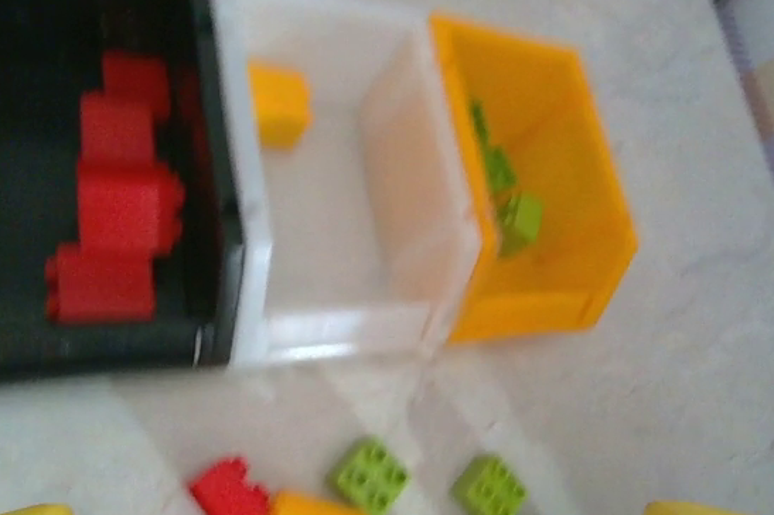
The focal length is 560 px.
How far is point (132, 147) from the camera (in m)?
0.261
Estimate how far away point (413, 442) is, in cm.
32.3
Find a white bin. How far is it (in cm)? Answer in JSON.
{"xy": [333, 265], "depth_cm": 32.9}
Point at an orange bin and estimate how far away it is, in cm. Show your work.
Location: (545, 300)
Opposite edges: (528, 40), (546, 332)
Span in pixels = √((546 − 528)² + (332 − 40)²) = 293 px
Physical span ≈ 18.2 cm
Depth = focal length × physical span / span in pixels = 560 × 18.2 / 293 = 34.8 cm
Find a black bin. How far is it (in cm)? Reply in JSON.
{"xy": [50, 353], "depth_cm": 22.1}
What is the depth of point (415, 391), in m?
0.333
